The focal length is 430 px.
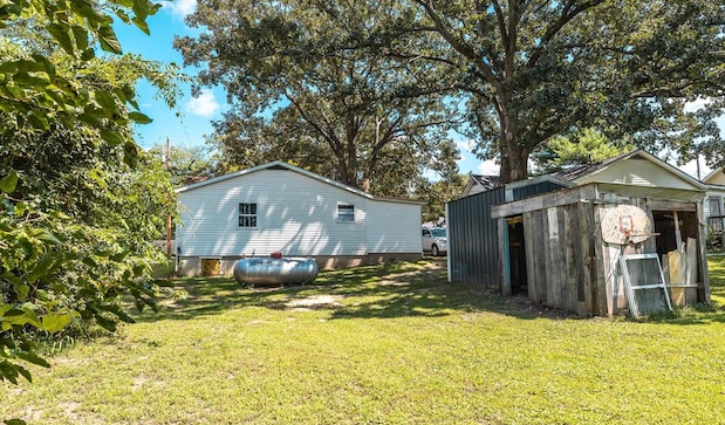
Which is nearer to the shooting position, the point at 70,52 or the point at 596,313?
the point at 70,52

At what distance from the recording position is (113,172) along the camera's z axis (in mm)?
5490

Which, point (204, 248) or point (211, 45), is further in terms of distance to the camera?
point (211, 45)

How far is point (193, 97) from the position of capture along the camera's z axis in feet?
66.0

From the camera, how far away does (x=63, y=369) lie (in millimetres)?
4597

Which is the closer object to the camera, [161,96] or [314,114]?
[161,96]

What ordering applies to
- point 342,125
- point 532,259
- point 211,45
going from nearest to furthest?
point 532,259, point 211,45, point 342,125

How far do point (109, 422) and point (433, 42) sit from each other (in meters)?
15.9

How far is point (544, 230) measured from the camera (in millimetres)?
7745

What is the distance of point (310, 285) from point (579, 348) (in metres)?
8.53

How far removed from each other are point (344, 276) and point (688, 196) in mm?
9764

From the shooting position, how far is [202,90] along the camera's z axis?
66.1ft

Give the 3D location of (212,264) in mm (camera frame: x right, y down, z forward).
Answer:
(-5598, 1924, 16107)

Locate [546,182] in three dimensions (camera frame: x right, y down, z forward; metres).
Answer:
(4.31, -0.71, 10.13)

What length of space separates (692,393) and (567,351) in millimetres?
1411

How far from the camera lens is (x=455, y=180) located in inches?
1005

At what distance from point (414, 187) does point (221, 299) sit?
18.5 meters

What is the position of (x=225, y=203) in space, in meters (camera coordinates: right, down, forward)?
(-5.33, -0.36, 16.76)

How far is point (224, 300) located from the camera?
392 inches

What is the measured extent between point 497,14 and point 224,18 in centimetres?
1311

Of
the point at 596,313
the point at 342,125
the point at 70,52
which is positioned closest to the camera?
the point at 70,52

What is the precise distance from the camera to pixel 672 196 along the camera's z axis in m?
9.34

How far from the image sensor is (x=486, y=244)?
1054 cm
